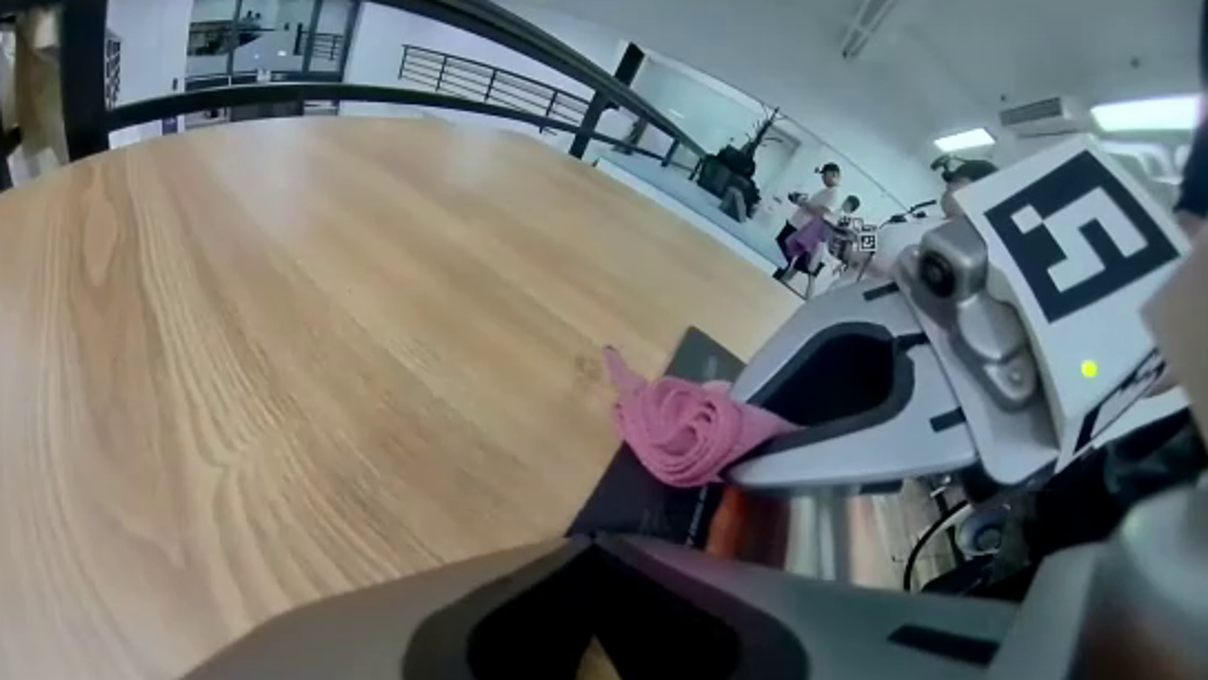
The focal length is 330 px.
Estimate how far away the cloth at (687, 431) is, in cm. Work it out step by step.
Physical size ≈ 4.4 cm
Opposite edges: (671, 485), (702, 383)
Size in pixels = sqrt((702 - 671)^2 + (485 - 383)^2) = 107 px
Depth = focal length * physical size / size in pixels = 330 * 4.4 / 107 = 13.6 cm
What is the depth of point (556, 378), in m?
0.168
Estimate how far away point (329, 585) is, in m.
0.071
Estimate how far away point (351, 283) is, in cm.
15.4
